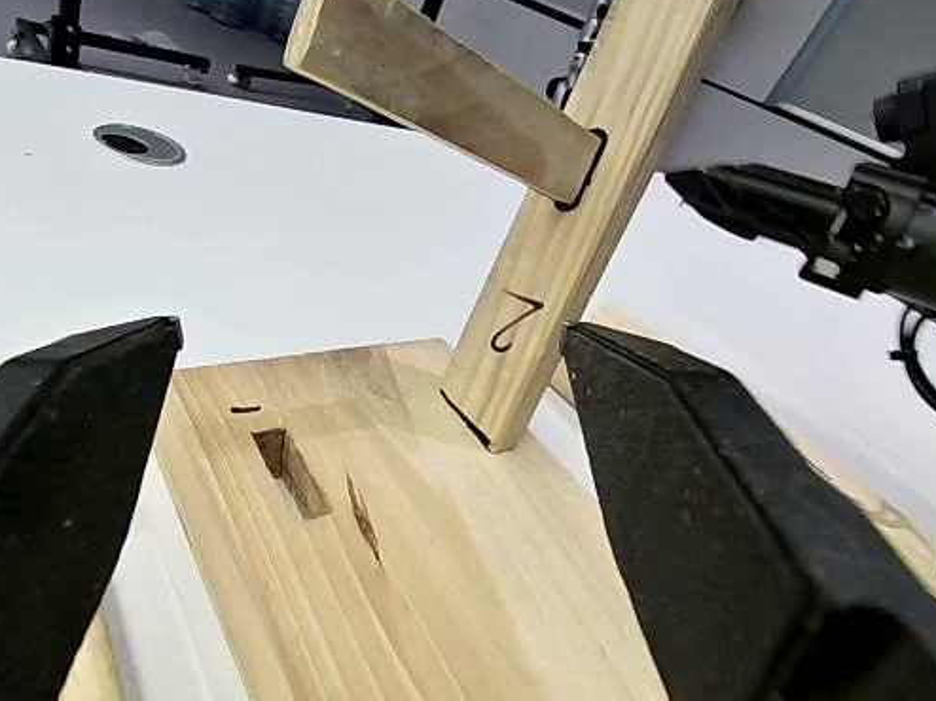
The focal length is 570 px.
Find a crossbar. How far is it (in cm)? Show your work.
Position in the image: (432, 76)
Endpoints: (421, 132), (464, 45)
Span in pixels = √((464 − 421)² + (132 − 45)²) = 97 px
Actual span ≈ 2.4 cm
Distance from the camera = focal length × actual span ÷ span in pixels = 570 × 2.4 ÷ 97 = 14.1 cm
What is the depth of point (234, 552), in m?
0.158
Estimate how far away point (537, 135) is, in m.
0.181
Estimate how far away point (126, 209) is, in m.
0.323
